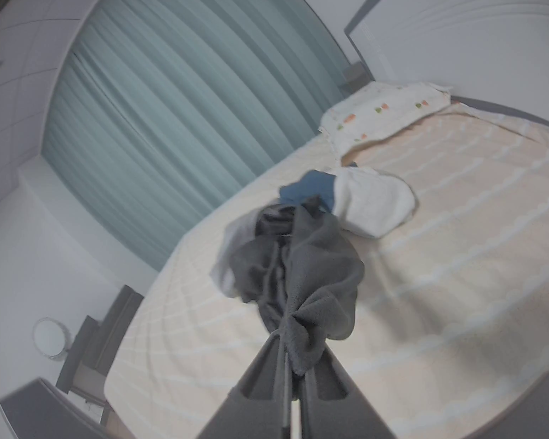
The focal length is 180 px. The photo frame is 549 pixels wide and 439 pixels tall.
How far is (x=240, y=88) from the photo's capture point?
3.967 ft

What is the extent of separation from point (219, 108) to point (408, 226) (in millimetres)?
1511

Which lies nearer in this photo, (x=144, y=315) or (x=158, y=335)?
(x=158, y=335)

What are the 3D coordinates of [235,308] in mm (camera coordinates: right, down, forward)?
(-94, 207, 396)

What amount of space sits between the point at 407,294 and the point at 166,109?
6.084ft

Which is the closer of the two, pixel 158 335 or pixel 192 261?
pixel 158 335

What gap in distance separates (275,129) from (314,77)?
19.85 inches

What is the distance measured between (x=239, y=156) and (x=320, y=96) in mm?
805

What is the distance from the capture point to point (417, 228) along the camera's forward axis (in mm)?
238

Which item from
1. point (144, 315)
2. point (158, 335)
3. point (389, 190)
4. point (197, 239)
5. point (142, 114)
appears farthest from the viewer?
point (142, 114)

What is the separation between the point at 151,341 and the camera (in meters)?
0.566

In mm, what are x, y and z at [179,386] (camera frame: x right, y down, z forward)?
(-240, 392, 310)

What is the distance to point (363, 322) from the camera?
0.654 ft

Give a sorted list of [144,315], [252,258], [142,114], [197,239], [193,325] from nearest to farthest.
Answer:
[252,258], [193,325], [144,315], [197,239], [142,114]

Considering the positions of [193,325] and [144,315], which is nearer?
[193,325]

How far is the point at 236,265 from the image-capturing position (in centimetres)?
36.5

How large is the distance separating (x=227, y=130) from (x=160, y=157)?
711 mm

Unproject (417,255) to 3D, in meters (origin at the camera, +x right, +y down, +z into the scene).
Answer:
(0.201, 0.048, 0.210)

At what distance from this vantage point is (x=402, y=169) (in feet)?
1.154

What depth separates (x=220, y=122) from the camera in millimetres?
1358

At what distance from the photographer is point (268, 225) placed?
1.363 ft

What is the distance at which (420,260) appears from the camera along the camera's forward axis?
0.662ft

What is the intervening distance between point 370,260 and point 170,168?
1838 millimetres
